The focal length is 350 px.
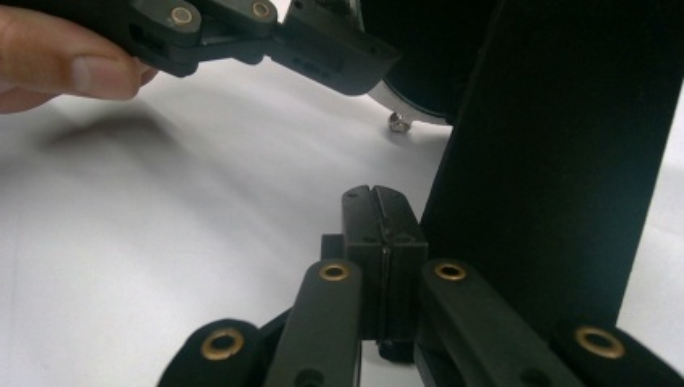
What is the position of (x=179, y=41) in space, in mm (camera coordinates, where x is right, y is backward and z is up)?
(-44, -94, 41)

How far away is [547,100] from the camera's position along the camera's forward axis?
0.082 meters

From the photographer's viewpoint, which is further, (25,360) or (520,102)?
(25,360)

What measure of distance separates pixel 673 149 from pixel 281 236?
0.649ft

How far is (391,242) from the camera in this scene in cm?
7.5

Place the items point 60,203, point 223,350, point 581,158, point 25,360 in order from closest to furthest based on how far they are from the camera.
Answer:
1. point 223,350
2. point 581,158
3. point 25,360
4. point 60,203

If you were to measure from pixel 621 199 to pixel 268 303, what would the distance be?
11.1 centimetres

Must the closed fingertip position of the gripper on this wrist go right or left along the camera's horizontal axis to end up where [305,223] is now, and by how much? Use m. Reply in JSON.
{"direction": "left", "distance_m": 0.024}

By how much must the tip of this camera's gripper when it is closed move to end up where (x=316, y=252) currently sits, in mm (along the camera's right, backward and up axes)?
(-19, -28, -17)

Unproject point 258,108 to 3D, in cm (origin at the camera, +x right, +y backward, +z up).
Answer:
(-4.7, -19.9, 4.8)

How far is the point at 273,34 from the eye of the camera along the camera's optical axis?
0.354 feet

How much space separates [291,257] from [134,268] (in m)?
0.062

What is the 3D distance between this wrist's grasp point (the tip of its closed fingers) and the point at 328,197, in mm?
49

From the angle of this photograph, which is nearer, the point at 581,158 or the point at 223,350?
the point at 223,350

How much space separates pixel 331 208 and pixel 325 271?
84 millimetres

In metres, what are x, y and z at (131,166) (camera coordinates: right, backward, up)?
(-0.103, -0.172, 0.013)

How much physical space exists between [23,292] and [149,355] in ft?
0.197

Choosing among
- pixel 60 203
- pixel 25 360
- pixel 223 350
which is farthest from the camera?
pixel 60 203

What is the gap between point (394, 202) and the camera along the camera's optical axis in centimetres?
9.3

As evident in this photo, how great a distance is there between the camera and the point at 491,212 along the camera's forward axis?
8.5 centimetres

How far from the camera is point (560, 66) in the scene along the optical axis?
0.265 ft

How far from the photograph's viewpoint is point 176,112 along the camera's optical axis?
0.198 metres

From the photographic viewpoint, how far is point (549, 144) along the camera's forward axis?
0.083m

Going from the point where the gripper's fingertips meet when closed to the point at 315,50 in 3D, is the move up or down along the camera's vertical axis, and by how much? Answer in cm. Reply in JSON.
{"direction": "up", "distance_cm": 5.2}

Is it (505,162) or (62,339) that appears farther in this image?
(62,339)

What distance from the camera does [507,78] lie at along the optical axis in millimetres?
82

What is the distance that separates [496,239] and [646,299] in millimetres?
90
